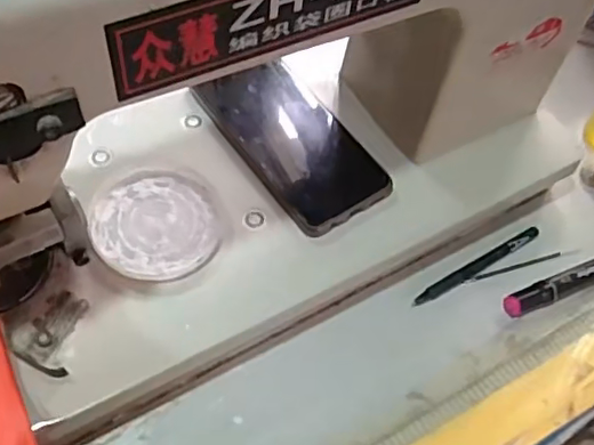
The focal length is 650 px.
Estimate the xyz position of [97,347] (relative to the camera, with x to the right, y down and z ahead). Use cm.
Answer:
(-12.3, 7.7, 39.6)

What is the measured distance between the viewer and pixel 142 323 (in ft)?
1.333

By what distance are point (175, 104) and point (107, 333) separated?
0.196 metres

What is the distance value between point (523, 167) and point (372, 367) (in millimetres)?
197

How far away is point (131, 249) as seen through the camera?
43.2cm

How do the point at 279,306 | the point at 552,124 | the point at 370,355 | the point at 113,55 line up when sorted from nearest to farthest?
the point at 113,55 < the point at 279,306 < the point at 370,355 < the point at 552,124

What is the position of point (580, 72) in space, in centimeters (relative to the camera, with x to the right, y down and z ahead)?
(28.3, -15.1, 65.8)

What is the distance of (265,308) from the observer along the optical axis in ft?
1.387

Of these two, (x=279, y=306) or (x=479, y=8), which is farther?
(x=279, y=306)

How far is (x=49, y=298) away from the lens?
1.342 feet

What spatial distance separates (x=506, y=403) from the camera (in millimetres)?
454

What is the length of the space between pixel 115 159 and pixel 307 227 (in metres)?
0.152

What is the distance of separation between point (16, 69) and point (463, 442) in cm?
35.8

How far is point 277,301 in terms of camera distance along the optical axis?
426 mm

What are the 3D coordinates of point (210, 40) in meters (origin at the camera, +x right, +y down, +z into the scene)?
(-0.038, -0.081, 0.282)

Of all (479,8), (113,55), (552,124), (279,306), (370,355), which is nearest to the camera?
(113,55)

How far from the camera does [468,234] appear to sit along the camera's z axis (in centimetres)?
52.1

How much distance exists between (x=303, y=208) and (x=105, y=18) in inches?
9.25

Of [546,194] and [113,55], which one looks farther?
[546,194]

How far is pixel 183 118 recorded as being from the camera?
49.8 centimetres

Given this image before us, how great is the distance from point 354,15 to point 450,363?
0.876ft

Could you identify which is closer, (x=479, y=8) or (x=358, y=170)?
(x=479, y=8)

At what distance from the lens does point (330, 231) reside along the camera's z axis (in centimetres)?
45.5
